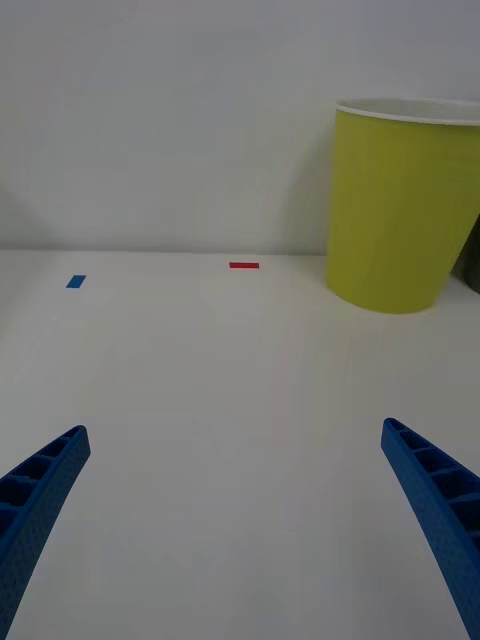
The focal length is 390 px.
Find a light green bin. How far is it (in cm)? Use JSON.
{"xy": [401, 211], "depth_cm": 42.8}
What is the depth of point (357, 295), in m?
0.52
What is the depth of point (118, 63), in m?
0.50
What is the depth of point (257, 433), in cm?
34.0
